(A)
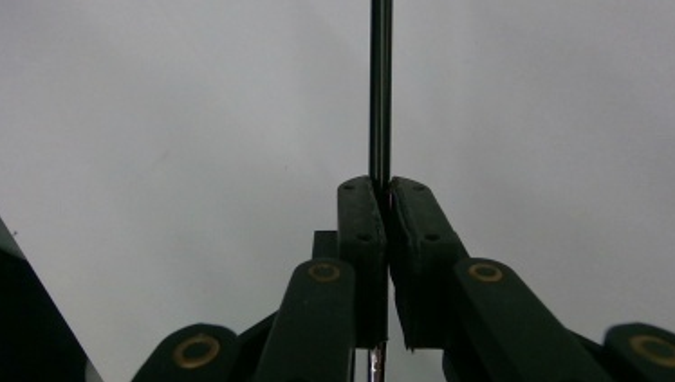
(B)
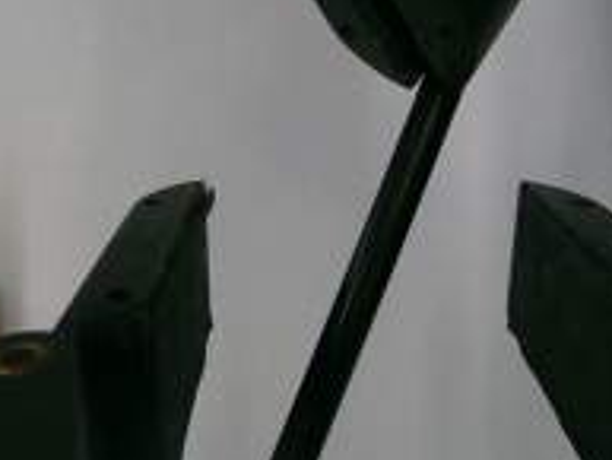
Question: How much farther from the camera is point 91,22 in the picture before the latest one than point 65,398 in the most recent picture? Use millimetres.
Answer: 113 millimetres.

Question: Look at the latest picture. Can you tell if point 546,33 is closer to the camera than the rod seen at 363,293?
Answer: No.

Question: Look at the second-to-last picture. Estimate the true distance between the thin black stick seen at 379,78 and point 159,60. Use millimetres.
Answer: 125 millimetres.

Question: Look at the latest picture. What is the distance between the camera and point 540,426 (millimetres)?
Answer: 157 millimetres.

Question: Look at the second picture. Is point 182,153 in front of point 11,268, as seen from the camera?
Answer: Yes.

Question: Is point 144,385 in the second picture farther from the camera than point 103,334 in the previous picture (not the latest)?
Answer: No.

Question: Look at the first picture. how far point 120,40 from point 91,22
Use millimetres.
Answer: 17 millimetres.

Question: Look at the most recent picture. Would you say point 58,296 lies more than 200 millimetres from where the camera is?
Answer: Yes.

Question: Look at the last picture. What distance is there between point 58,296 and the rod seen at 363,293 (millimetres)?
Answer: 187 millimetres.

